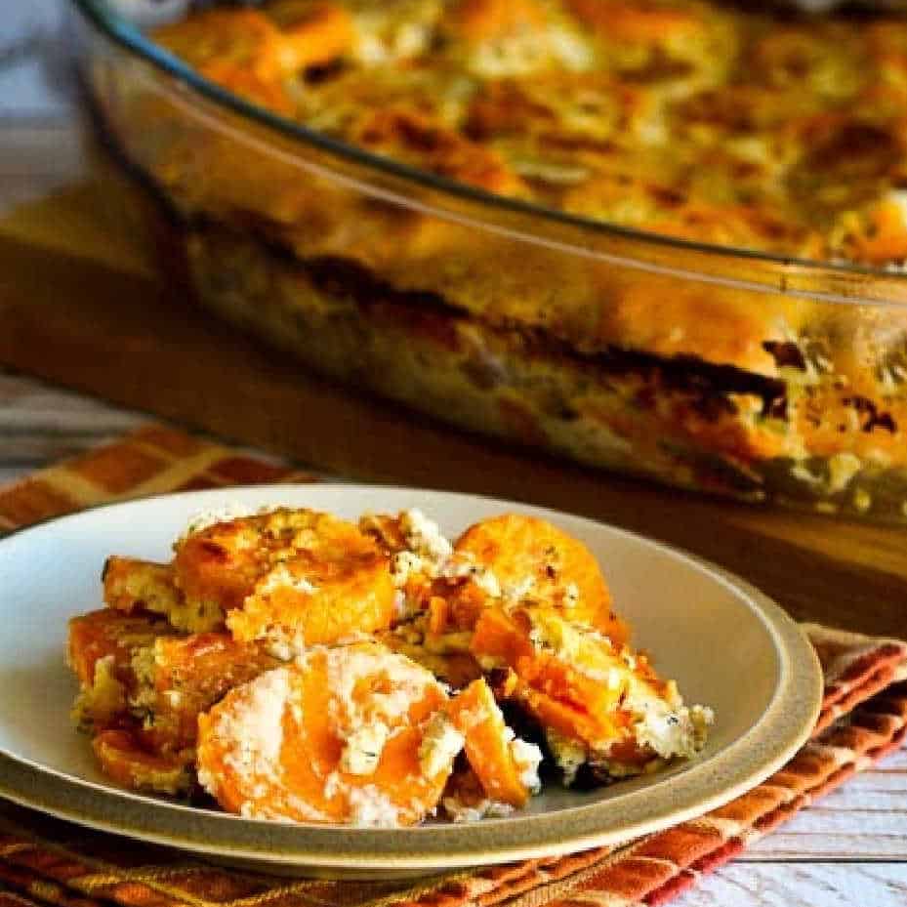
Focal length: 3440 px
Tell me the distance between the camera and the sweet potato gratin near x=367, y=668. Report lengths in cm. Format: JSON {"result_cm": 68.8}
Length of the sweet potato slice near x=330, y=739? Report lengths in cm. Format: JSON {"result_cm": 5.2}
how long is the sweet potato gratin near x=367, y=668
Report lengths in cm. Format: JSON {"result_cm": 13.2}
